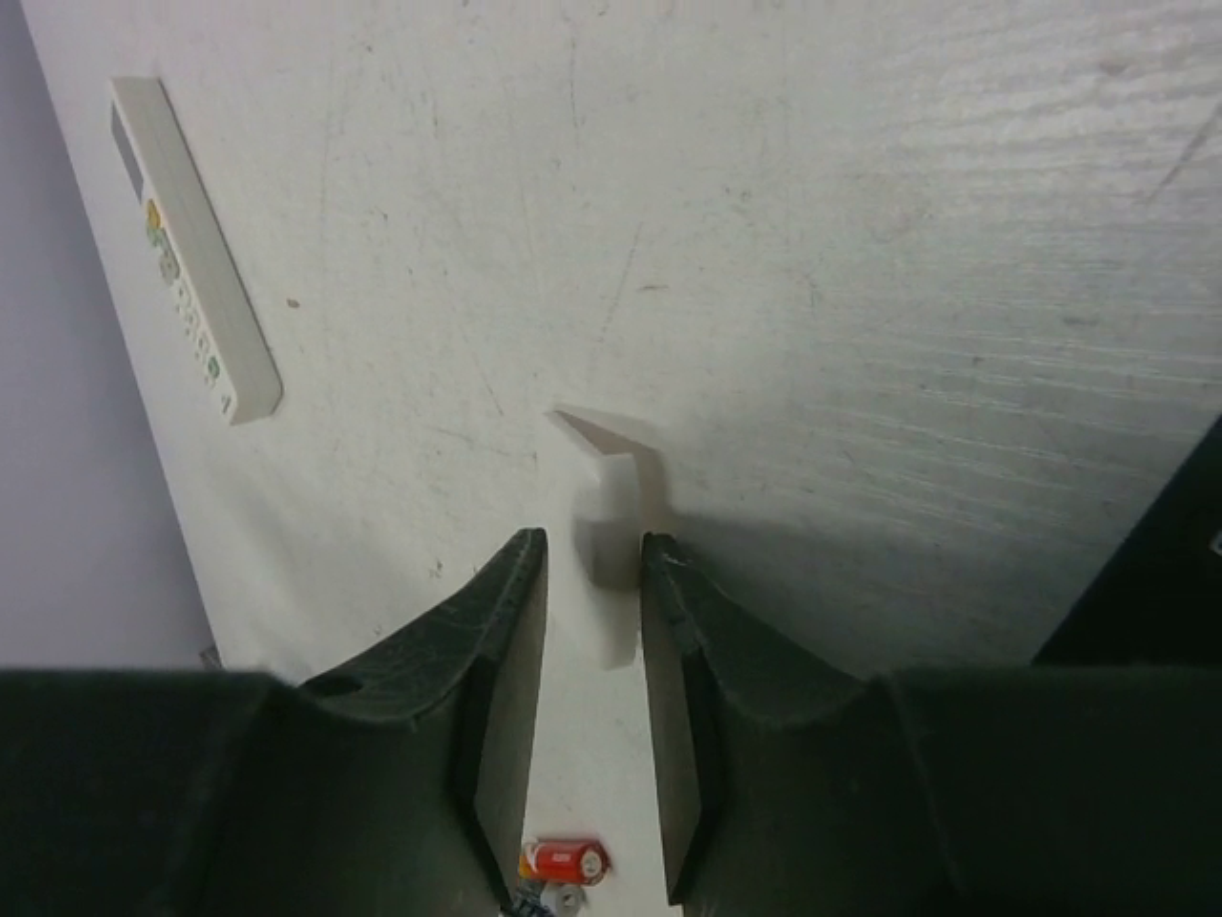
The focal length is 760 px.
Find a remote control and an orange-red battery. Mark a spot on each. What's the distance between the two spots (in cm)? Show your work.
Remote control: pixel (197, 268), depth ≈ 30.2 cm
Orange-red battery: pixel (554, 860), depth ≈ 21.1 cm
Offset across the image ≈ 24.3 cm
Depth offset = 30.2 - 21.1 = 9.1 cm
Distance = √(offset across the image² + depth offset²) = √(24.3² + 9.1²) = 25.9 cm
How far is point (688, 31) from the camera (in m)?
0.112
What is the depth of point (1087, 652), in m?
0.082
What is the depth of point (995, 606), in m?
0.100
